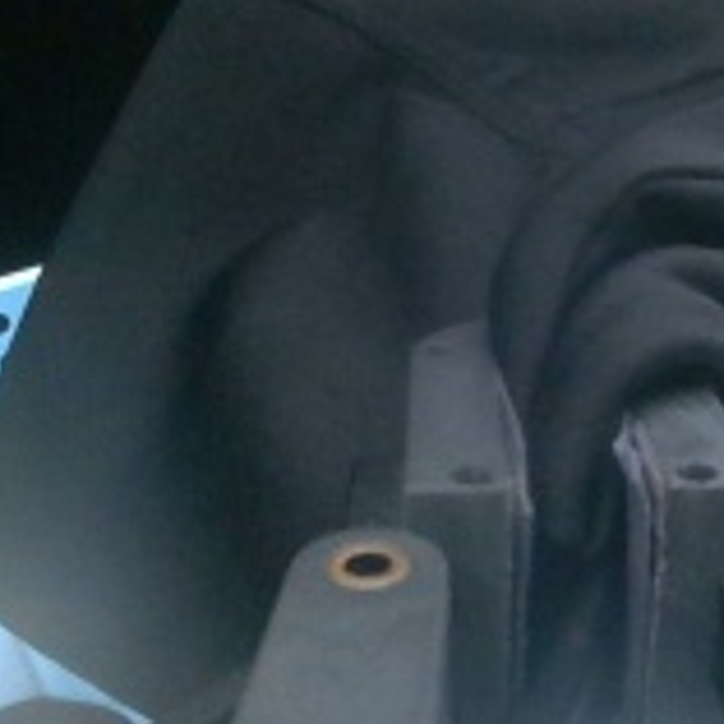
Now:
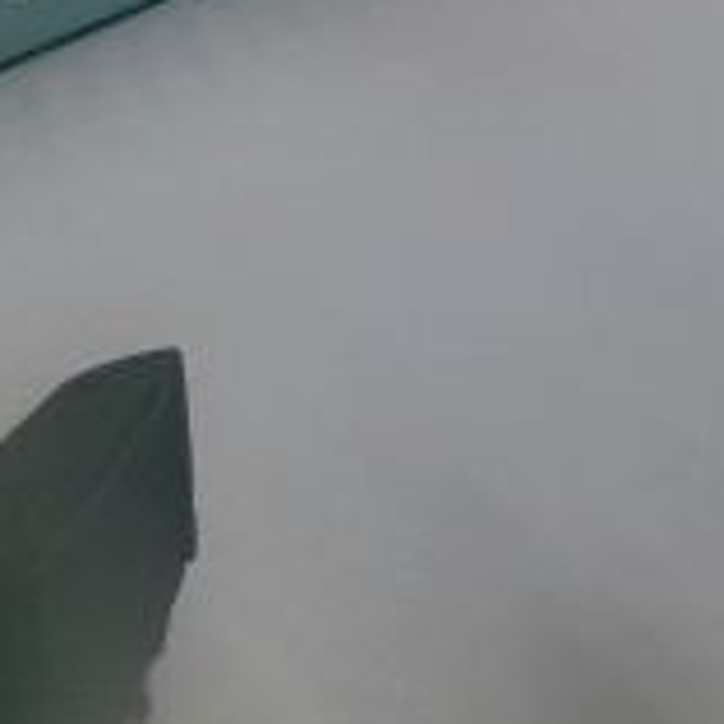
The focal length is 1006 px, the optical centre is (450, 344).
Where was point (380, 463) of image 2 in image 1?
out of view
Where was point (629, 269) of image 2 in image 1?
out of view
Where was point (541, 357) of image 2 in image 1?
out of view
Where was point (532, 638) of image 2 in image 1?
out of view
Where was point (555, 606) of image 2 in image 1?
out of view
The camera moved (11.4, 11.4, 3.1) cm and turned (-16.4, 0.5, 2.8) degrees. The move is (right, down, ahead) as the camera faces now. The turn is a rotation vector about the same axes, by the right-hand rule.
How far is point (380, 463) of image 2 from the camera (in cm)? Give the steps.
In image 1: out of view, so can't triangulate
Depth by eye: about 18.2 cm
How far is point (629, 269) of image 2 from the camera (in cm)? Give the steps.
In image 1: out of view, so can't triangulate
Depth by eye: about 20.8 cm
